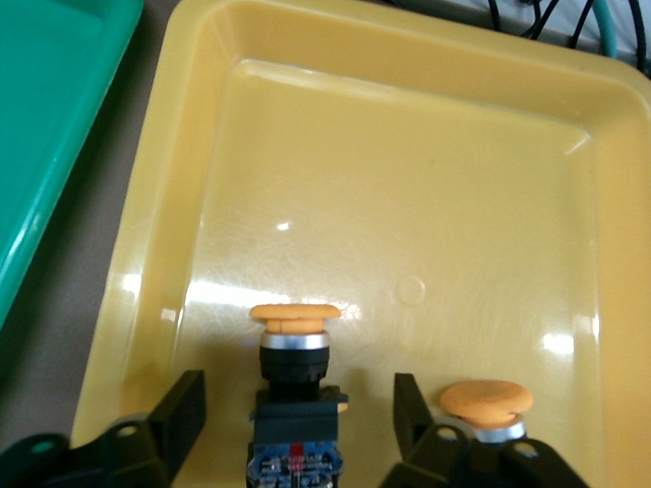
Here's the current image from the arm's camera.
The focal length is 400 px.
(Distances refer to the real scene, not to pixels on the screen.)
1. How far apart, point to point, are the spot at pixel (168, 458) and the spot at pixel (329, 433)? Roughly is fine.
57 mm
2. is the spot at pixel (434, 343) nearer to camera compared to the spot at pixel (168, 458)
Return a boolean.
False
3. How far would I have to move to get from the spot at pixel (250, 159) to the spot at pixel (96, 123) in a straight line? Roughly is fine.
76 mm
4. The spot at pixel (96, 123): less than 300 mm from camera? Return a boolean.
True
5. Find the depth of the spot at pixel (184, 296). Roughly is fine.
179 mm
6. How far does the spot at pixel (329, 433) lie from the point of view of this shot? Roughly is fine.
147 mm
